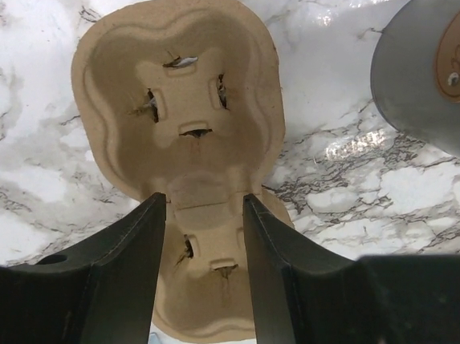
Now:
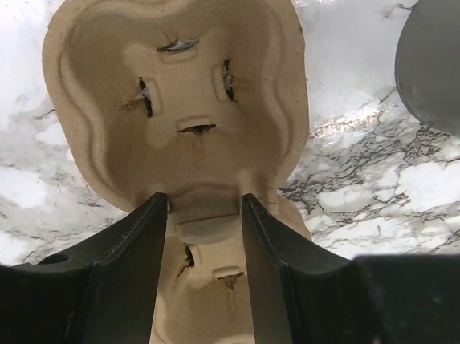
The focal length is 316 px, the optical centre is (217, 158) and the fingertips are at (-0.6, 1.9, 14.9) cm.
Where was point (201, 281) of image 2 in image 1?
[199, 272]
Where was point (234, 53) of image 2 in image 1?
[227, 68]
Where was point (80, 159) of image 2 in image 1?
[97, 152]
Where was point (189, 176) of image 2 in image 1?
[188, 171]
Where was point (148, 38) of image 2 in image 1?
[155, 56]
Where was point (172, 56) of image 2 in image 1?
[175, 71]
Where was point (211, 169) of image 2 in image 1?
[206, 165]
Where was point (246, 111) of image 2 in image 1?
[236, 116]
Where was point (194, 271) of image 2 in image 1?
[193, 262]
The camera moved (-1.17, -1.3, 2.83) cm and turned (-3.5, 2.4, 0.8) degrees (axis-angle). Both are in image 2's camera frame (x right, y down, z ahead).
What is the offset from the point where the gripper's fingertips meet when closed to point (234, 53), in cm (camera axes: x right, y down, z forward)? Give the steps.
Match in image 1: (227, 68)
Lens distortion: small
With the camera's turn undone = (227, 68) rotated by (3.5, -2.4, -0.8) degrees = (212, 47)
Disparity in x = 212 - 234 = -22 px
Pixels from centre = 212 - 217 = -5 px
Depth = (focal length * move right - pixels from centre * move ahead) / disparity = (316 * (-1.17) - (-5) * 2.83) / (-22) = (-369.72 - (-14.15)) / (-22) = -355.57 / (-22) = 16.2 cm
Right of the camera = (x - centre x) * depth / focal length = (234 - 217) * 16.2 / 316 = 0.9 cm
Down from the camera = (y - centre y) * depth / focal length = (53 - 158) * 16.2 / 316 = -5.4 cm
Offset = (right, down, depth) - fingertips = (0.9, -5.4, 16.2) - (-0.6, 1.9, 14.9) = (1.5, -7.3, 1.3) cm
Would the fingertips close on that exact spot? no
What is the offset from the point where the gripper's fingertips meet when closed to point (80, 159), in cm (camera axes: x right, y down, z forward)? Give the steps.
Match in image 1: (97, 152)
Lens distortion: small
With the camera's turn undone = (97, 152) rotated by (3.5, -2.4, -0.8) degrees = (81, 134)
Disparity in y = 134 - 159 = -25 px
Pixels from centre = 134 - 158 = -24 px
Depth = (focal length * move down - pixels from centre * move ahead) / disparity = (316 * (-1.3) - (-24) * 2.83) / (-25) = (-410.8 - (-67.92)) / (-25) = -342.88 / (-25) = 13.7 cm
Right of the camera = (x - centre x) * depth / focal length = (80 - 217) * 13.7 / 316 = -5.9 cm
Down from the camera = (y - centre y) * depth / focal length = (159 - 158) * 13.7 / 316 = 0.0 cm
Offset = (right, down, depth) - fingertips = (-5.9, 0.0, 13.7) - (-0.6, 1.9, 14.9) = (-5.3, -1.9, -1.2) cm
Would the fingertips close on that exact spot? no
